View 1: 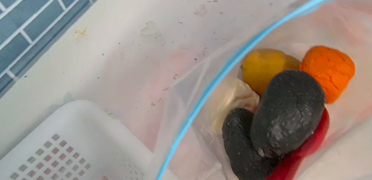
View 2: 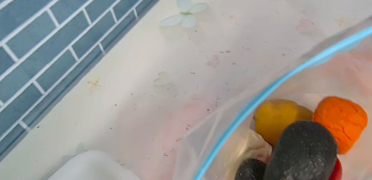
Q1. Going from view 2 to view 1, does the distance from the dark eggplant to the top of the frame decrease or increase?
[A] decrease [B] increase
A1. [A] decrease

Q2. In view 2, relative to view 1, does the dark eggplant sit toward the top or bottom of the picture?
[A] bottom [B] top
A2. [A] bottom

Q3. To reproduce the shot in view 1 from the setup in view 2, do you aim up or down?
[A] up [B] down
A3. [B] down

